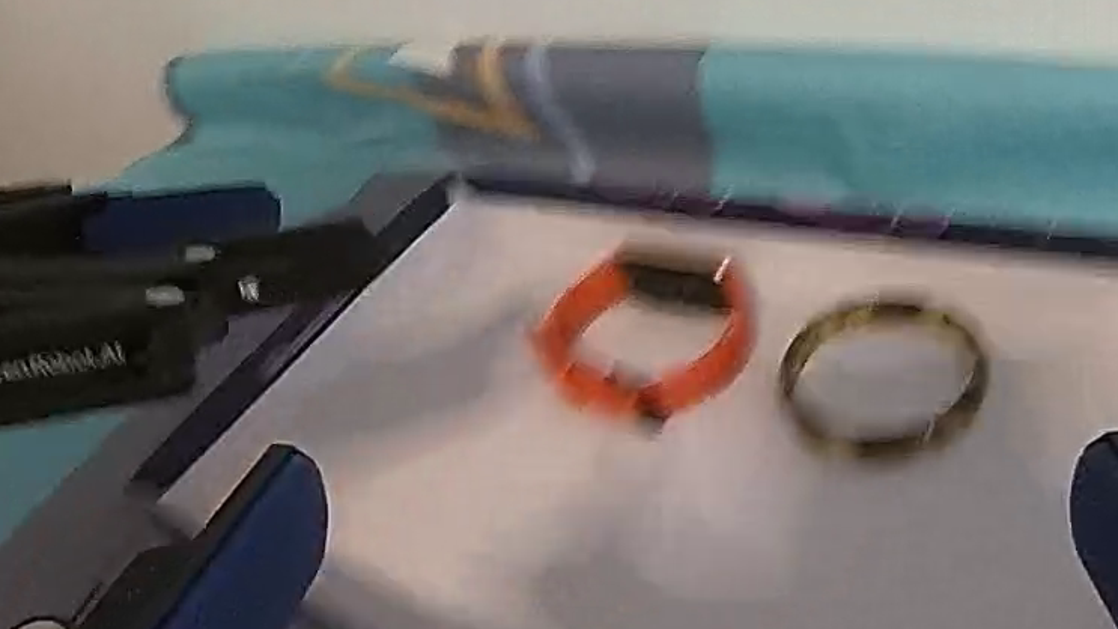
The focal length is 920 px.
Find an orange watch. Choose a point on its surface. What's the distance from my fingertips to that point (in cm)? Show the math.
Where the fingertips would meet: at (700, 448), depth: about 12.9 cm
Orange watch: at (715, 286), depth: about 29.7 cm
Forward = object depth - fingertip depth = 29.7 - 12.9 = 16.8 cm
Right of the fingertips: about 0.6 cm
Down from the fingertips: about -0.7 cm
Total distance = sqrt(forward^2 + right^2 + down^2) = sqrt(16.8^2 + 0.6^2 + (-0.7)^2) = 16.8 cm
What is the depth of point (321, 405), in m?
0.30
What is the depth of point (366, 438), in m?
0.29
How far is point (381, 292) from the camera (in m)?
0.34
